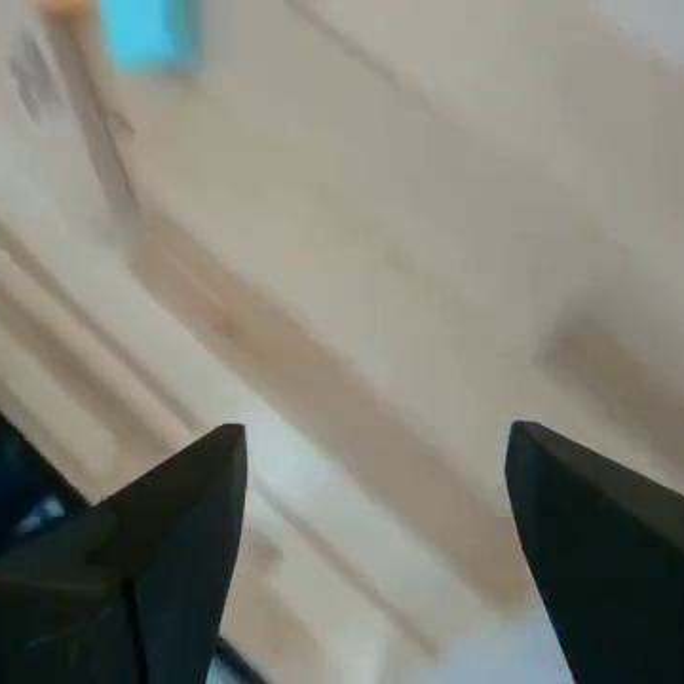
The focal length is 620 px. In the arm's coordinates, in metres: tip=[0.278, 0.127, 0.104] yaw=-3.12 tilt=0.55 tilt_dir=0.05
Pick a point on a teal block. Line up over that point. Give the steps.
Teal block: at (147, 29)
Going straight down, the gripper lands at: (531, 299)
Offset right in the image ~ -0.135 m
Offset up in the image ~ 0.082 m
Image right, in the arm's axes = (cos(yaw), sin(yaw)) = (cos(-3.12), sin(-3.12)) = (-1.000, -0.022)
Image up, in the arm's axes = (-sin(yaw), cos(yaw)) = (0.022, -1.000)
Move = offset right * image right + offset up * image up = -0.135 * (-1.000, -0.022) + 0.082 * (0.022, -1.000) = (0.137, -0.079) m
New position = tip + move = (0.278, 0.127) + (0.137, -0.079) = (0.415, 0.048) m
Length of the move = sqrt(0.137**2 + (-0.079)**2) = 0.158 m
Lined up already (within 0.02 m)? 0.158 >= 0.02, so no
